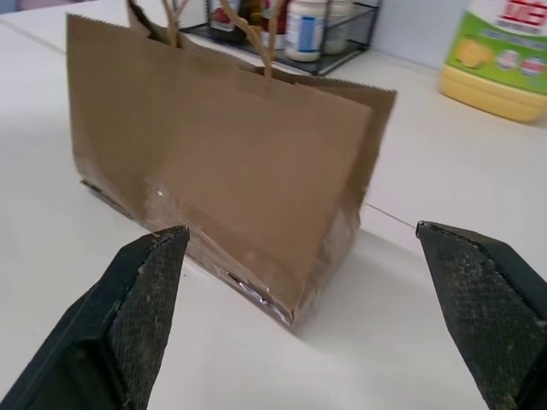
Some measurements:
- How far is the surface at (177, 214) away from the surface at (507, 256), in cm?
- 17.9cm
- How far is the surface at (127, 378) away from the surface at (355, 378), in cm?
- 14.9cm
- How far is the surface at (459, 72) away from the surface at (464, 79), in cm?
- 1.2cm
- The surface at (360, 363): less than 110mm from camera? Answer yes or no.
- No
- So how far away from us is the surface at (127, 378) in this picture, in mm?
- 63mm
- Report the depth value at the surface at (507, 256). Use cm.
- 7.2cm
